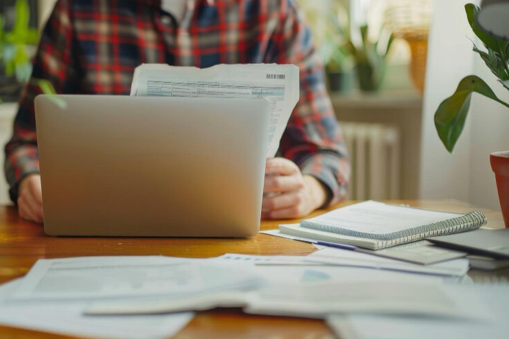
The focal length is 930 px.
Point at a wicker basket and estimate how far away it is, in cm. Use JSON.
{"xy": [417, 54], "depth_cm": 254.0}
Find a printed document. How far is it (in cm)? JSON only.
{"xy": [130, 278], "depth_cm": 105.8}
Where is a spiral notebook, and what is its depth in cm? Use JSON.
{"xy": [381, 225], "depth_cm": 129.1}
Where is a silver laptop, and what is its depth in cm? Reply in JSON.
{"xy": [152, 165], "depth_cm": 123.2}
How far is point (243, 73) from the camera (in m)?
1.215
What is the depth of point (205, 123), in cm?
121.7
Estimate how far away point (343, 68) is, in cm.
284.7
